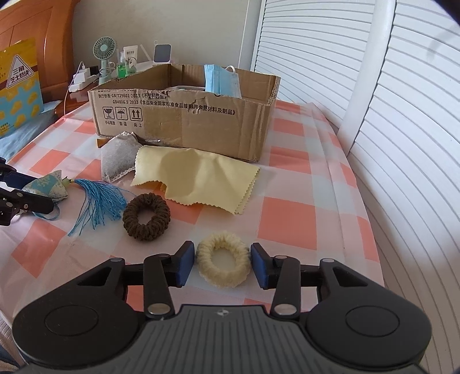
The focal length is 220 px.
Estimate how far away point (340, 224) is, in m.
0.196
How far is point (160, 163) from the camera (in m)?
0.206
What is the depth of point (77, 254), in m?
0.146
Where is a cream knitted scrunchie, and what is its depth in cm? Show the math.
Pixel: (222, 263)
Edge pixels: (220, 232), (226, 287)
Span in pixels = √((226 - 220)² + (287 - 232)²) = 55 px
True span ≈ 3.7 cm
Distance from the camera = focal length · true span / span in pixels = 220 · 3.7 / 55 = 14.8 cm
